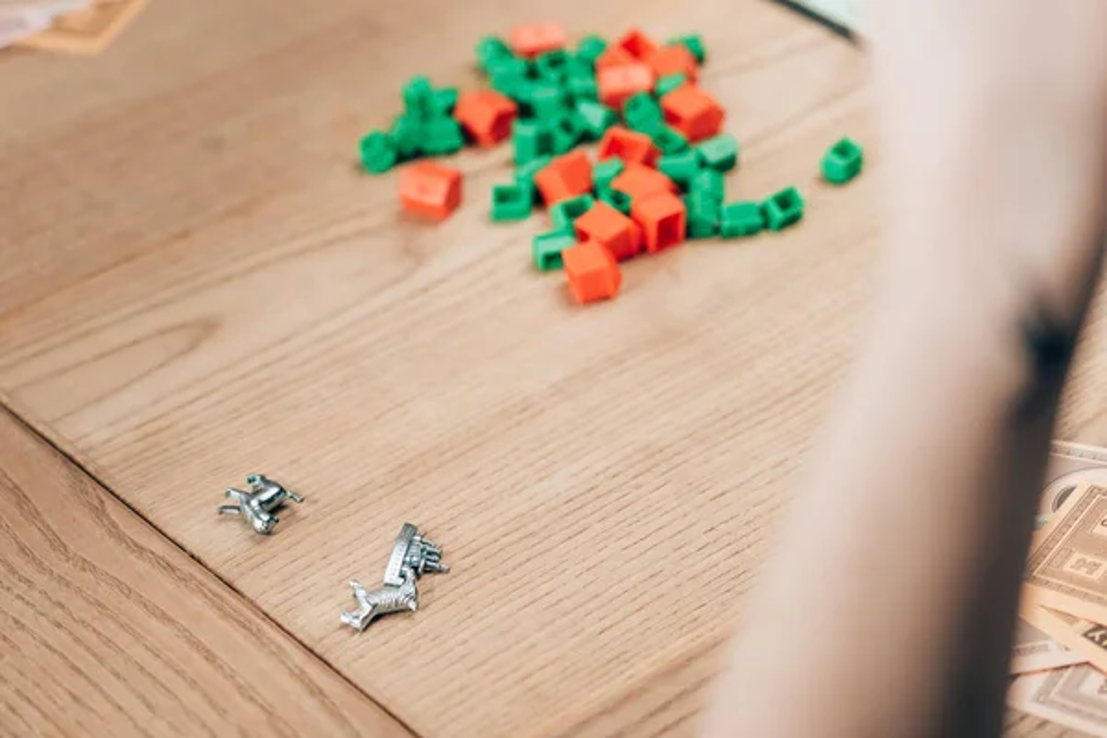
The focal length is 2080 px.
which of pixel (251, 430) and pixel (100, 113) does the camera see from farther away
Use a full sentence.
Answer:
Of pixel (251, 430) and pixel (100, 113), the one with the larger depth is pixel (100, 113).
Pixel (792, 428): less than 11 inches from camera?
Answer:
No.
Could you tell me how far apart pixel (0, 353) and the orange plastic cube @ (642, 181) really are? Use a full sentence.
Answer:
The estimated distance from the orange plastic cube @ (642, 181) to pixel (0, 353) is 7.3 inches.
At what distance from the camera does the orange plastic cube @ (642, 181) appear? Use a full sentence.
Answer:
In this image, the depth of the orange plastic cube @ (642, 181) is roughly 23.4 inches.
Say the depth of pixel (0, 353). Use a full sentence.
Answer:
From the lens, pixel (0, 353) is about 22.1 inches away.
